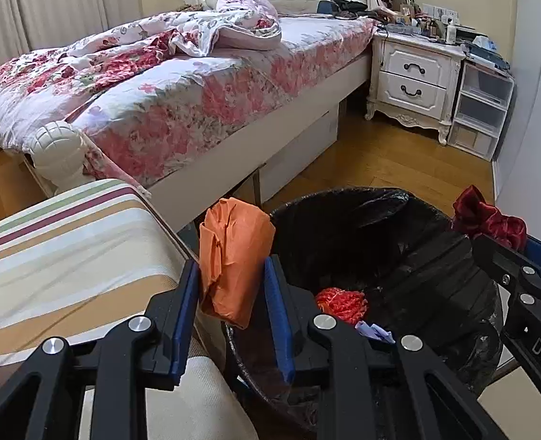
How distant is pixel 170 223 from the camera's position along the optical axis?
697mm

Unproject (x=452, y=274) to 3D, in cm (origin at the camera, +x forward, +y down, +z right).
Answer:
(27.3, 6.3, 20.2)

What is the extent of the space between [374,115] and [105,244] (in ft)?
5.97

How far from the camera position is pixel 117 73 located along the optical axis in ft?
1.74

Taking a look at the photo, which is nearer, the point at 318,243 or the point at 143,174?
the point at 318,243

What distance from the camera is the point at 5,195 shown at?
49.54 inches

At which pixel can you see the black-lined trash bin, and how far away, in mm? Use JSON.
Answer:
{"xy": [441, 257], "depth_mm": 290}

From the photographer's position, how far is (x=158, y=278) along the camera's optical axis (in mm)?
173

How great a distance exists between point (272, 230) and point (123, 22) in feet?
10.53

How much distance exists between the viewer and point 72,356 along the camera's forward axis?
5.9cm

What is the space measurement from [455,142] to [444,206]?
0.60 meters

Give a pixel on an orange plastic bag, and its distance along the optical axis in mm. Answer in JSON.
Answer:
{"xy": [234, 257], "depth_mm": 117}

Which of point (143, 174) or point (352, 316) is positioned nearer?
point (352, 316)

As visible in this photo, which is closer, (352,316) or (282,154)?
(352,316)

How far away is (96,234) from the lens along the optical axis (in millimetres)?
196

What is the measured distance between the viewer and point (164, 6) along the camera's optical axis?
93.19 inches

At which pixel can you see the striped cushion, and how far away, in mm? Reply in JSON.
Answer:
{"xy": [37, 257], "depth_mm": 176}

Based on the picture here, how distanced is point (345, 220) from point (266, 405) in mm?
230

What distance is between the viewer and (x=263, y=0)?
1106 millimetres

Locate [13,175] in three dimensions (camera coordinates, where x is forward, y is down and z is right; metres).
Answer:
(1.411, -0.273, -1.757)
